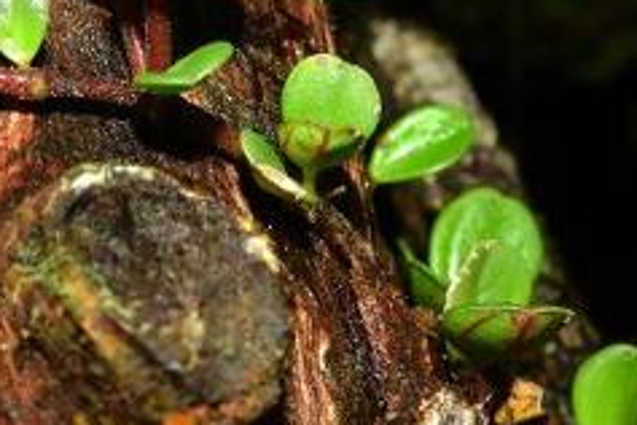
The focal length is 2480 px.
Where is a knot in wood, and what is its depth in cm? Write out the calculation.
Pixel: (154, 302)
Endpoints: (41, 195), (264, 412)
Apparent span = √((264 - 41)² + (412 - 195)²) = 311 px
Physical span ≈ 2.5 cm
Depth = focal length · physical span / apparent span = 2480 · 2.5 / 311 = 19.9 cm
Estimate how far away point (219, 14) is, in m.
0.242
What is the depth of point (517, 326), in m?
0.231
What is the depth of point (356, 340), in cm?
22.0
